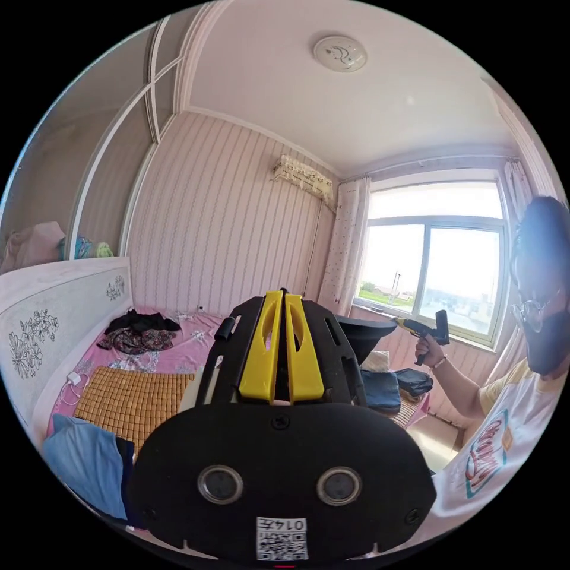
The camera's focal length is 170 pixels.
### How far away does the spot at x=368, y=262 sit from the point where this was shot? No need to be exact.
2.4m

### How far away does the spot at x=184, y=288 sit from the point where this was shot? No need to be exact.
1.8m

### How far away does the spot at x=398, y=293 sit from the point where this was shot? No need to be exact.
2.0m

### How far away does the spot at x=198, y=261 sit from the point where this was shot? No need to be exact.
1.8m

